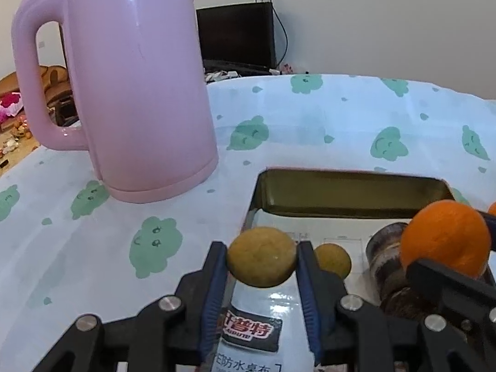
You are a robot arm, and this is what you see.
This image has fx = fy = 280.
Prompt: If I drag the tangerine at (448, 232) straight toward the round yellow-brown fruit at (262, 255), which way does it move in the image, right or left?
Response: Left.

Prompt: Would choosing the round yellow-brown fruit at (262, 255) be an error if the request was for whichever of the round yellow-brown fruit at (262, 255) and the tangerine at (448, 232) is further left in the image?
Response: No.

